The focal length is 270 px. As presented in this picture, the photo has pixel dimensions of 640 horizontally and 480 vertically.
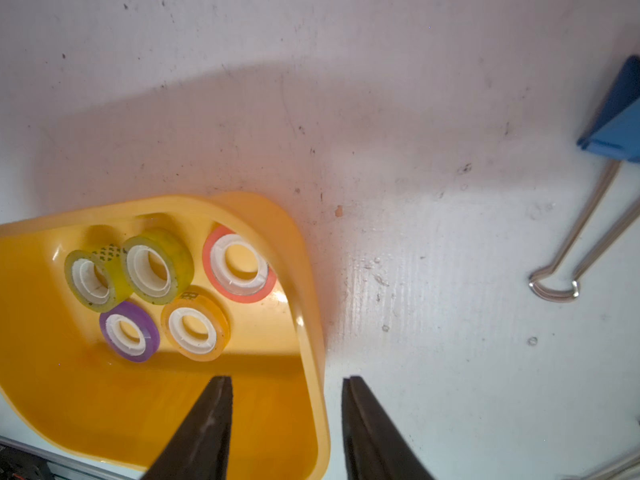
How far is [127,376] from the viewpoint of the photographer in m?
0.216

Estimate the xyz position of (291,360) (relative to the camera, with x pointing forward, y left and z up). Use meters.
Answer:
(0.196, 0.022, -0.082)

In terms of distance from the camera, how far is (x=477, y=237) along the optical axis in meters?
0.149

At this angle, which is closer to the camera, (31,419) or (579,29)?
(579,29)

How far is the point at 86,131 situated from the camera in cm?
16.5

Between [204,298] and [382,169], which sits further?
[204,298]

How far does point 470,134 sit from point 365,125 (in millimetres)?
49

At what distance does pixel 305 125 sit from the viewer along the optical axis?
0.470 feet

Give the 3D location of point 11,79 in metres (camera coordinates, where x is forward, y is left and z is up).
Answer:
(0.162, 0.209, 0.101)

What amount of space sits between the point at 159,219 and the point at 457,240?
0.184 m

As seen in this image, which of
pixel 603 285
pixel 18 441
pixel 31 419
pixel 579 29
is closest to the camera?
pixel 579 29

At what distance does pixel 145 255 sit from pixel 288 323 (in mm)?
108

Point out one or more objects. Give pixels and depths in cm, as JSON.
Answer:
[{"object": "tape rolls", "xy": [183, 259], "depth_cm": 17.3}, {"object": "table", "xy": [420, 124], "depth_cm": 13.5}]

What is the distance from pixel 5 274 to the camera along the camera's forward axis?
0.177m

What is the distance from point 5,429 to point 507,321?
612mm

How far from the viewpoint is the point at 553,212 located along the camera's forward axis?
0.139 metres

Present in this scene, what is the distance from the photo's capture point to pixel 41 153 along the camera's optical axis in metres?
0.177

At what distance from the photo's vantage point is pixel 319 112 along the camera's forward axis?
5.52 inches
